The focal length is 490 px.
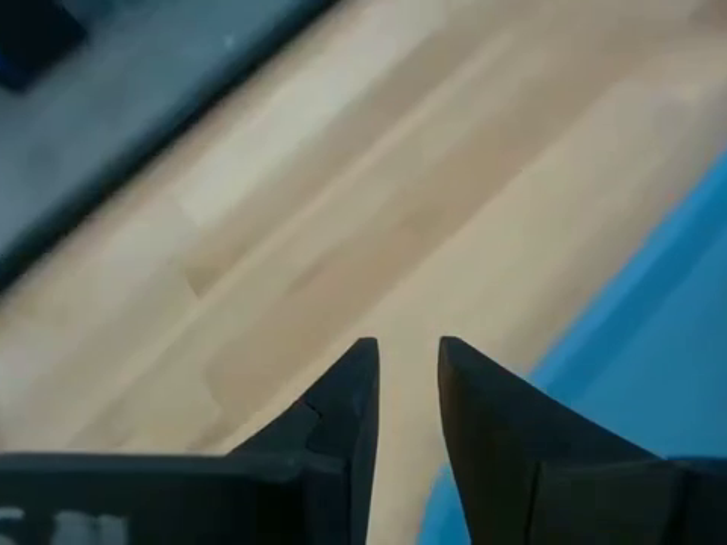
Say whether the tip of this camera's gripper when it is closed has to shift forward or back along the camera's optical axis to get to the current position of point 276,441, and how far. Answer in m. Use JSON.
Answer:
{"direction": "back", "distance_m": 0.047}

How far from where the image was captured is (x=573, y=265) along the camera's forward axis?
0.272 meters

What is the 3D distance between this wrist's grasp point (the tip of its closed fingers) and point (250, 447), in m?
0.053

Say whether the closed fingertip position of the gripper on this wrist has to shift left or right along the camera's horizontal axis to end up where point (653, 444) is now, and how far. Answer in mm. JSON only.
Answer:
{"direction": "right", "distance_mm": 124}

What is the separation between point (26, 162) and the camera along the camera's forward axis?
181.4 centimetres

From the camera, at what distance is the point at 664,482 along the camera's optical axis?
0.123ft

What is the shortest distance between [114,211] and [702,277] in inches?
16.17

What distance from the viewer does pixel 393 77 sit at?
37.8 centimetres

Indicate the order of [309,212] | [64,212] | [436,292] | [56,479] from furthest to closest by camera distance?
[64,212], [309,212], [436,292], [56,479]

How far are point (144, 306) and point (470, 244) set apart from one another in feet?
0.754

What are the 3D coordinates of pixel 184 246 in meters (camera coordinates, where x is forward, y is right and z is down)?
(0.361, -0.133, -0.020)

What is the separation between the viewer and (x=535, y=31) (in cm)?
35.7

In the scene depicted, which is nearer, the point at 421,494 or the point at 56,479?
the point at 56,479

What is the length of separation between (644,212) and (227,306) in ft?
0.848

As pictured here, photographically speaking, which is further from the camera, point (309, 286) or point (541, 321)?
point (309, 286)

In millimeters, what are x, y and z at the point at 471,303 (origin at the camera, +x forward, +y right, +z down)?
(279, 61, 18)

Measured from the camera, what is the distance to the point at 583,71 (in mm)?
328

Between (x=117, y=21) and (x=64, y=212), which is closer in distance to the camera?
(x=64, y=212)

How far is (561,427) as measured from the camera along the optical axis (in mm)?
66

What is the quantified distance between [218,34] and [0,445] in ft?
6.125

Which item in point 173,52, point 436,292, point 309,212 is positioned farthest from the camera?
point 173,52

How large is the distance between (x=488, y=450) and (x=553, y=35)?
1.175 ft

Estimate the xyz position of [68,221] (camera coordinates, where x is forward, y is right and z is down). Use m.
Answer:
(0.401, -0.245, -0.042)

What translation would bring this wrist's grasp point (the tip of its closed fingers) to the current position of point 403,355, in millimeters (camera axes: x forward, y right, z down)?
(167, 14, 26)

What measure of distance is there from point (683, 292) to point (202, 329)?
28.1 centimetres

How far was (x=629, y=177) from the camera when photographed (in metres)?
0.285

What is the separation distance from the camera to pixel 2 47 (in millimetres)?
2102
